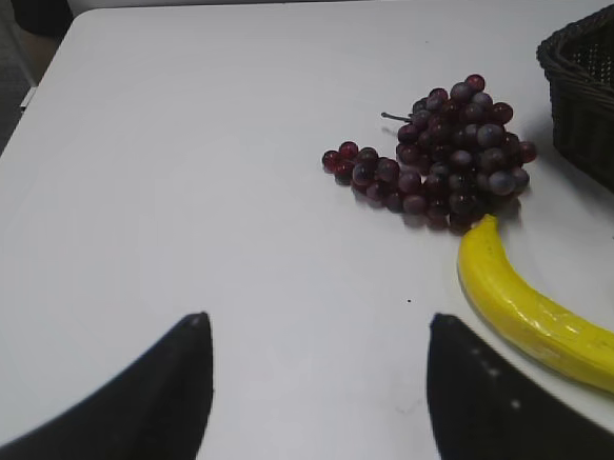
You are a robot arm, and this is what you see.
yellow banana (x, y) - <543, 319>
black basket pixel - <600, 87>
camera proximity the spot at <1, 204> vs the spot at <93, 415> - the spot at <93, 415>
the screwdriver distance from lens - can't see any screwdriver
